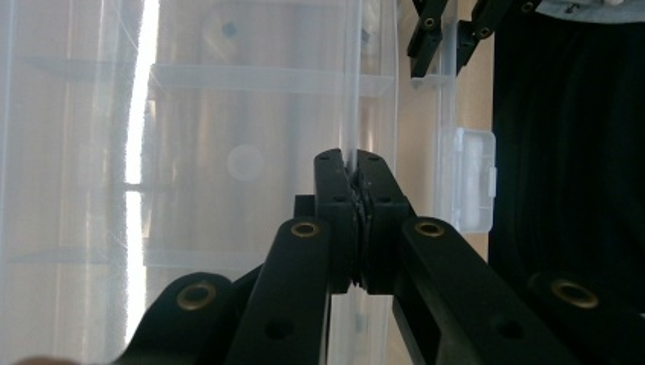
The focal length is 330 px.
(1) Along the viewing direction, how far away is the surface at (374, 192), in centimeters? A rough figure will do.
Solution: 9 cm
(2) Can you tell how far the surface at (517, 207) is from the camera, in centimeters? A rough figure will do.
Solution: 31 cm
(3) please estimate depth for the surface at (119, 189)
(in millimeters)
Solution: 244 mm
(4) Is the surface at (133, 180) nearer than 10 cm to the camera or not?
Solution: No
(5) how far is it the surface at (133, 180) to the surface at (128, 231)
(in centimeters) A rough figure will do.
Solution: 4 cm
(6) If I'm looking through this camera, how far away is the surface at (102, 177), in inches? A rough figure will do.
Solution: 10 in
